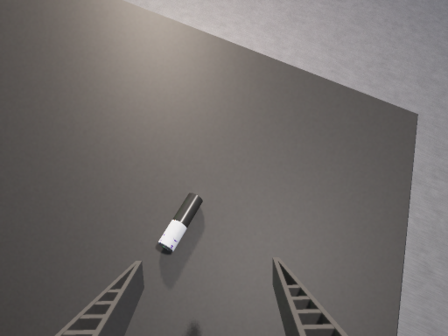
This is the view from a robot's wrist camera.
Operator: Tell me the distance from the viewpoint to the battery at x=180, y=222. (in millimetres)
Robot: Approximately 242 mm.
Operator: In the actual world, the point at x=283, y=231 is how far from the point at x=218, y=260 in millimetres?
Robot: roughly 64 mm
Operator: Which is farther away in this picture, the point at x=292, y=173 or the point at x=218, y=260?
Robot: Probably the point at x=292, y=173.
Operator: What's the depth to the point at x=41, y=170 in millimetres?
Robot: The camera is 265 mm from the point at x=41, y=170.
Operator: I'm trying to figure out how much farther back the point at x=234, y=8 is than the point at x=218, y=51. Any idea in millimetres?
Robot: That's about 1512 mm.
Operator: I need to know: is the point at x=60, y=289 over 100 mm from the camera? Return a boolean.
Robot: True
